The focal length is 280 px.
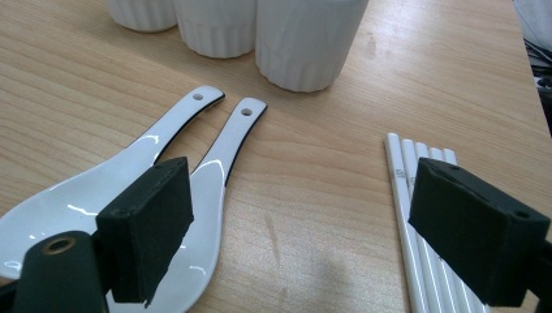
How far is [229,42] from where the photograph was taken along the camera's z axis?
19.1cm

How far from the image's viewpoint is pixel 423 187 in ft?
0.290

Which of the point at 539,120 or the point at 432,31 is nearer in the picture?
the point at 539,120

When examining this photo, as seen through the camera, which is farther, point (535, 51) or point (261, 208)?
point (535, 51)

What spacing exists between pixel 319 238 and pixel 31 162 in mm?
154

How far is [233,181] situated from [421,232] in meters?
0.094

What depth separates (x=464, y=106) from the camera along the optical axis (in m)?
0.207

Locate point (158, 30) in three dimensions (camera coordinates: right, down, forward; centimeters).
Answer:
(-8.8, -9.5, 21.1)

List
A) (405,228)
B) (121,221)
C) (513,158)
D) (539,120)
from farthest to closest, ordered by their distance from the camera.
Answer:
(539,120)
(513,158)
(405,228)
(121,221)

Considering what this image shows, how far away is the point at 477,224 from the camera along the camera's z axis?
0.229ft

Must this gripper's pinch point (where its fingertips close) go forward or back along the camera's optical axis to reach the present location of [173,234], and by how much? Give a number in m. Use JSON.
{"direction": "back", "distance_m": 0.029}

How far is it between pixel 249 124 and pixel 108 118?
0.277ft

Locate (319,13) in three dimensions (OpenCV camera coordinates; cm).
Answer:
(2.3, -7.2, 14.3)

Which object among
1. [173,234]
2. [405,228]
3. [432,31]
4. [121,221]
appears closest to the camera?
[121,221]

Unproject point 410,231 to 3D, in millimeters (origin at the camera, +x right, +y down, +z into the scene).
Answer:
(69, 38, 143)

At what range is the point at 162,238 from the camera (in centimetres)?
7.5

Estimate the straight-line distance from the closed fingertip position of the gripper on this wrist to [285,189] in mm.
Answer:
42

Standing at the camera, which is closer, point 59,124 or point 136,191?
point 136,191

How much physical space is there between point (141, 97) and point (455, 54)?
256 mm

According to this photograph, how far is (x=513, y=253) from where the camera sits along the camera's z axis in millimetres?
63

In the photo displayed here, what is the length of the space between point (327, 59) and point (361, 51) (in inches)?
3.02

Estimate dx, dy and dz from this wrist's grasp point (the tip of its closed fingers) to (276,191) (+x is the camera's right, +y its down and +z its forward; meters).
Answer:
(-0.008, 0.010, 0.040)

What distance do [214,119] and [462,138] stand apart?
0.165 m

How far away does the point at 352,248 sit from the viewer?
0.139 metres

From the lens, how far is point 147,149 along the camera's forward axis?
0.472ft

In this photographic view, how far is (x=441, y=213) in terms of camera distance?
3.21 inches

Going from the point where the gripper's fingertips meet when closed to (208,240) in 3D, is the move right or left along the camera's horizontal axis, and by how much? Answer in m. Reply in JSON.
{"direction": "left", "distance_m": 0.037}
